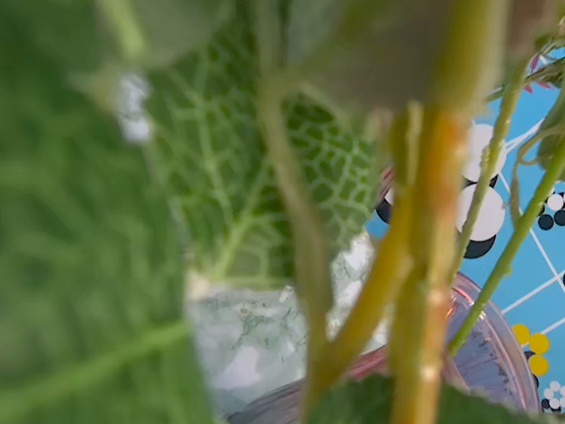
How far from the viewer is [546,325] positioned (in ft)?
2.079

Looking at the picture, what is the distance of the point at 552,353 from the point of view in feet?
2.061

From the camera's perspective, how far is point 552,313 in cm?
62.8

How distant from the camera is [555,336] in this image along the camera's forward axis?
0.626 m
